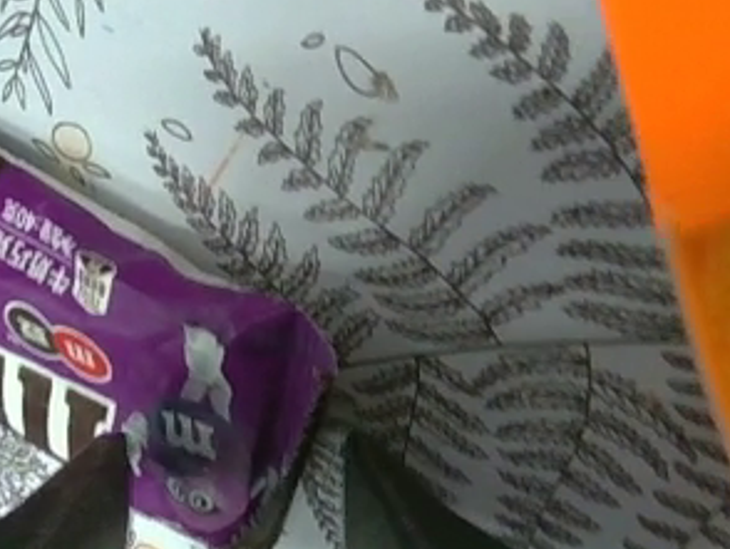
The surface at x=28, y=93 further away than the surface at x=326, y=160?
Yes.
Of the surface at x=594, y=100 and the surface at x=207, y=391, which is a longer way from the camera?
surface at x=207, y=391
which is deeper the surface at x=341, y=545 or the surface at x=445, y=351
surface at x=341, y=545
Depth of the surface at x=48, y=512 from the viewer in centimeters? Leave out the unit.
10.1
